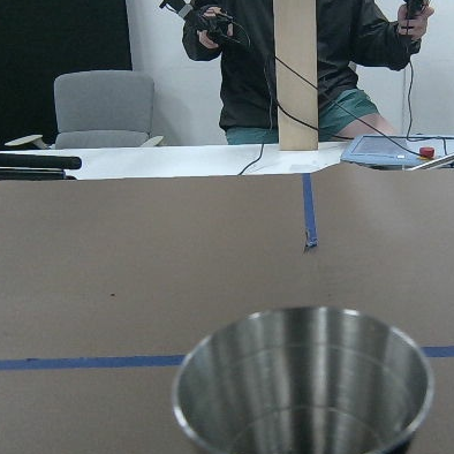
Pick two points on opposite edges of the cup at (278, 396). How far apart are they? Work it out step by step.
Physical size ≈ 4.6 cm
Edges: (172, 396), (431, 396)
Size in the image = 431 - 172 = 259 px
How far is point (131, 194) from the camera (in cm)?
62.4
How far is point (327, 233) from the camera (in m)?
0.486
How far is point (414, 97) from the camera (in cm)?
254.5
